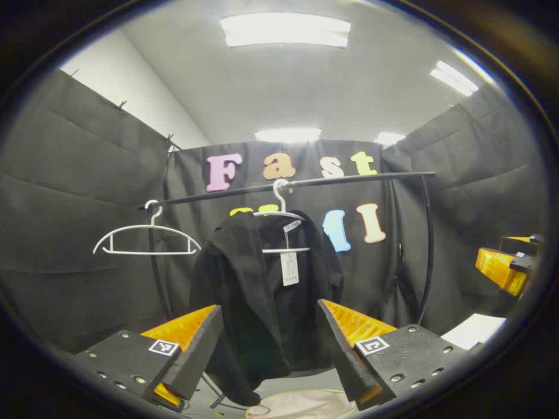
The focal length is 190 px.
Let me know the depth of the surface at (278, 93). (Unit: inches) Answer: 85.0 in
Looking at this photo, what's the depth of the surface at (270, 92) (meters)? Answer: 2.131 m
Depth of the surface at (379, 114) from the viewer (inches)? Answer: 87.3 in
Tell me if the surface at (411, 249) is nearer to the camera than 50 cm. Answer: nope
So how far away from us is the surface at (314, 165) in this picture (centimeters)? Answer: 138.4 cm
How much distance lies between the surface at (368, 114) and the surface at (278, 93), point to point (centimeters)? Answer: 140.8 cm
